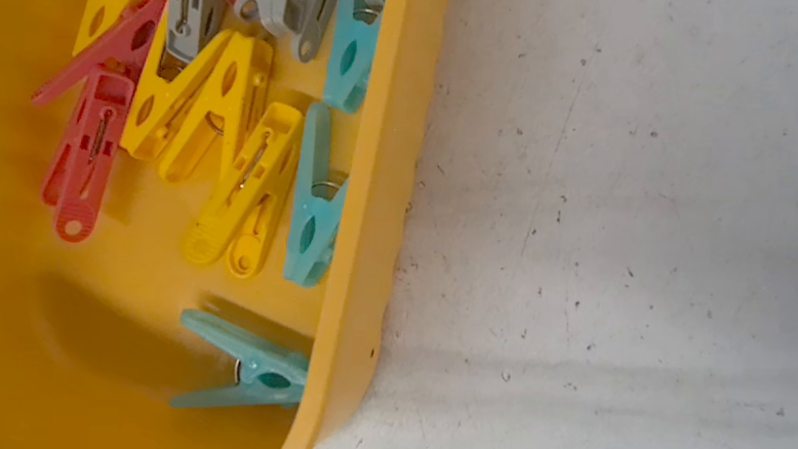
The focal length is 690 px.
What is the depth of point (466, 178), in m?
0.23
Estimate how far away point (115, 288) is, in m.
0.25
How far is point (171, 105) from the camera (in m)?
0.24
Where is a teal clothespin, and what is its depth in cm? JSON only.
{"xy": [314, 209], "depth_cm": 22.5}
